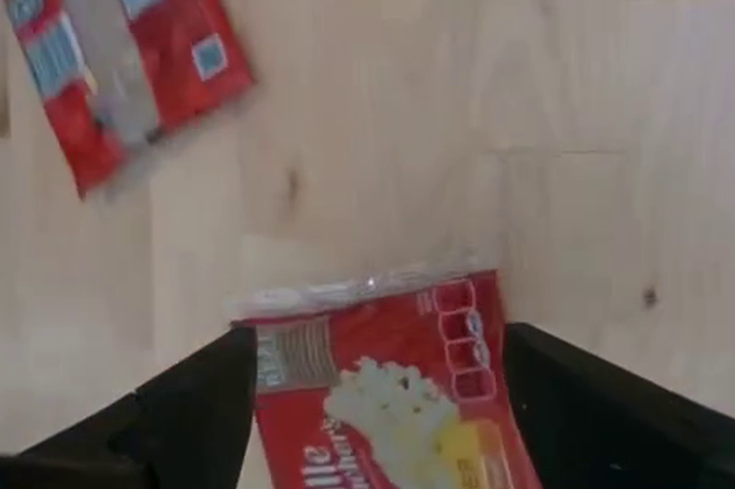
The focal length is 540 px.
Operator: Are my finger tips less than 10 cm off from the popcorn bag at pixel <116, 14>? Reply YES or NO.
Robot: NO
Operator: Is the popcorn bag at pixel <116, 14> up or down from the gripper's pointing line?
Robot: up
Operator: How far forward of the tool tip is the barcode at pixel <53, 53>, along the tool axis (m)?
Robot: 0.160
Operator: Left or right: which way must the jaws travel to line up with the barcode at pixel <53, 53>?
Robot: left
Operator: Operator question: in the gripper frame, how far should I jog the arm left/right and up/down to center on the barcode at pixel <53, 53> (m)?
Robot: left: 0.134 and up: 0.056
